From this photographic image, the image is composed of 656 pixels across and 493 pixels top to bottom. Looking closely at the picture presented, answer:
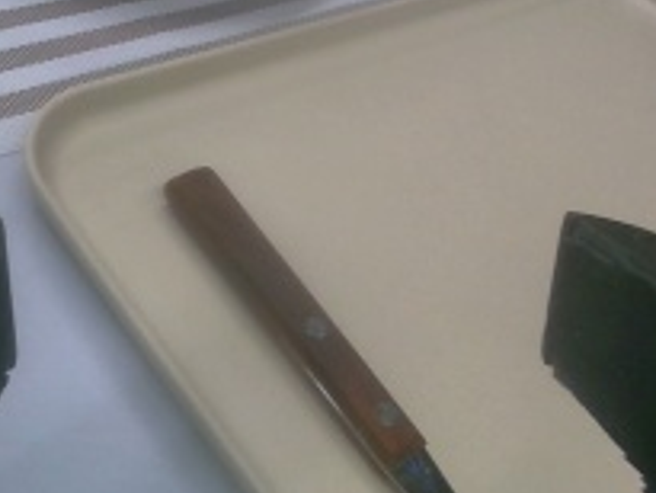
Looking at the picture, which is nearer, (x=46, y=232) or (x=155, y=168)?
(x=46, y=232)

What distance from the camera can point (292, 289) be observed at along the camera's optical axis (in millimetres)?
196

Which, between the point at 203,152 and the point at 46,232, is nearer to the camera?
the point at 46,232

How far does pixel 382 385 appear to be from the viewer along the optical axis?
0.19 m

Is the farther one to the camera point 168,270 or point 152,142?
point 152,142

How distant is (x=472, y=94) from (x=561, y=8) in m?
0.12

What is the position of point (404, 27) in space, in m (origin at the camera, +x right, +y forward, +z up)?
(0.033, 0.317, 0.099)

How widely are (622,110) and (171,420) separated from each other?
254 millimetres

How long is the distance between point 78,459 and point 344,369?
7.0 centimetres

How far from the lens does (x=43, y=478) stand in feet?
0.49

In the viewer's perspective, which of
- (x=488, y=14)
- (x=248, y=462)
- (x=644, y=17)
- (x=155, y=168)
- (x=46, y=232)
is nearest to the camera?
(x=248, y=462)

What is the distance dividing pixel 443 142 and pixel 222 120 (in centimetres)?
8.6

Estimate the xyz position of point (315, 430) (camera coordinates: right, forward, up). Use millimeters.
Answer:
(-4, 178, -46)

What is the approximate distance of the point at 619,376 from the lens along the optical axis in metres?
0.09

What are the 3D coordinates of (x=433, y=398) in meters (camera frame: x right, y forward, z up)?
(0.027, 0.197, -0.041)

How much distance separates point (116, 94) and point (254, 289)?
84 millimetres

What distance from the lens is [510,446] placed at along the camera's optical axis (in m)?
0.20

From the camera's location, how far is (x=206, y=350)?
0.18 meters

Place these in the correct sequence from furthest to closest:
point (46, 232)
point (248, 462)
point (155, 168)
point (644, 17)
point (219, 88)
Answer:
point (644, 17) > point (219, 88) > point (155, 168) > point (46, 232) > point (248, 462)

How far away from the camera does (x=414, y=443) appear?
0.18m

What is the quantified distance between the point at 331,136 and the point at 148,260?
91 mm

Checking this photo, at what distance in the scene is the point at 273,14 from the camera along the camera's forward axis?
11.79 inches

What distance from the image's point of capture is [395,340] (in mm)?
205
